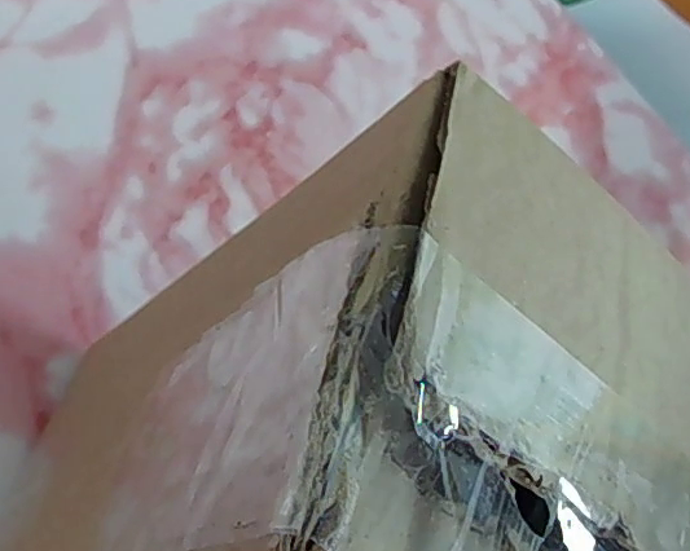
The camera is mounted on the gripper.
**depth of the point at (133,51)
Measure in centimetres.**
~32.5 cm

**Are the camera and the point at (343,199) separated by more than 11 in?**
No

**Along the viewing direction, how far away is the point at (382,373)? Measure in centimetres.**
~10.7 cm

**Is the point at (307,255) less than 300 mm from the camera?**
Yes

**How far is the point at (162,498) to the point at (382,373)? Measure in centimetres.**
~4.3 cm

